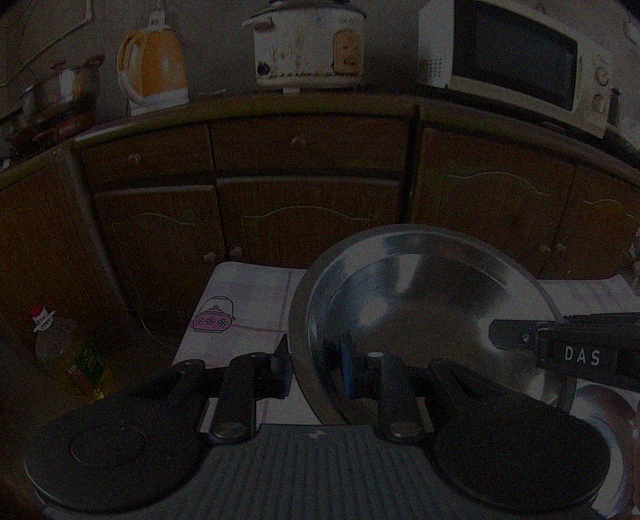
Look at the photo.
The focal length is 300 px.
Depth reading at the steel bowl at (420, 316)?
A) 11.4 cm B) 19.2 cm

B

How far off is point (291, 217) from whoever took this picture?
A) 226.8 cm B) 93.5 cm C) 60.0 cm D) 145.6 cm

C

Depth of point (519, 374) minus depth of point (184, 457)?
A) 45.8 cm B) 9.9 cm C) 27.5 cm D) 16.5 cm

B

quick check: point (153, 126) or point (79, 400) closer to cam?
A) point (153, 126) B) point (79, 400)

A

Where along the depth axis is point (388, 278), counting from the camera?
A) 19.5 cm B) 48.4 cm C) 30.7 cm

A

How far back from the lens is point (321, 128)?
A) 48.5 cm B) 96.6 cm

A

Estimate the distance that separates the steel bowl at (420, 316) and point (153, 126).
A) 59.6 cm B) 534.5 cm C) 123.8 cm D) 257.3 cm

A

